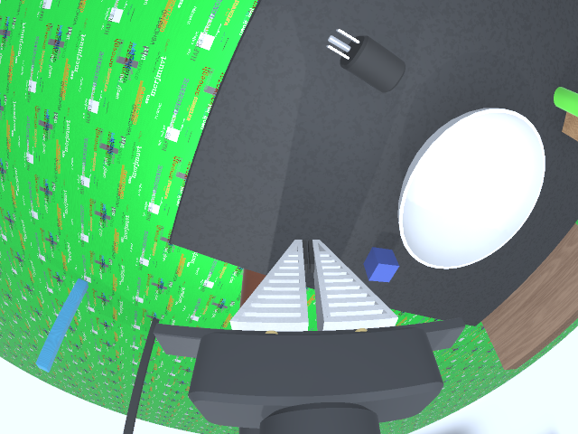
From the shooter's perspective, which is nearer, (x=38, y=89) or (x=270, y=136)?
(x=270, y=136)

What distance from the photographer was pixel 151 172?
877mm

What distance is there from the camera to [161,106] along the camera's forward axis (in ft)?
2.47

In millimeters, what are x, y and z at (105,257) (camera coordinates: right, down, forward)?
(-829, 181, 1095)

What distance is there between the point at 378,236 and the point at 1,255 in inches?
79.34

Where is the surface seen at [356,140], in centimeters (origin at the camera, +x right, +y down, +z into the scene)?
(5.4, -6.1, 21.9)

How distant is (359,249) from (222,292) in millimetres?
1062

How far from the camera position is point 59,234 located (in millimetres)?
1013

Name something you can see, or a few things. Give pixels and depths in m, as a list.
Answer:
- cube (380,265): 0.268 m
- charger (369,61): 0.150 m
- bowl (470,187): 0.243 m

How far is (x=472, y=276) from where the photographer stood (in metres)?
0.33

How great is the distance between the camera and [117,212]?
96.4 cm

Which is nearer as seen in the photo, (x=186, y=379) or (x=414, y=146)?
(x=414, y=146)

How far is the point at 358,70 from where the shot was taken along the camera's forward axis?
15.7 cm

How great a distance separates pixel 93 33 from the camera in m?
0.59

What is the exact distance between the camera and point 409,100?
0.20 meters

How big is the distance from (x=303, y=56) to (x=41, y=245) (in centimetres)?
154.8

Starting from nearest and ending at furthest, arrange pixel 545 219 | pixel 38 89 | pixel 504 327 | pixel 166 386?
pixel 545 219 < pixel 38 89 < pixel 504 327 < pixel 166 386

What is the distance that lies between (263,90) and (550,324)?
58.72 inches
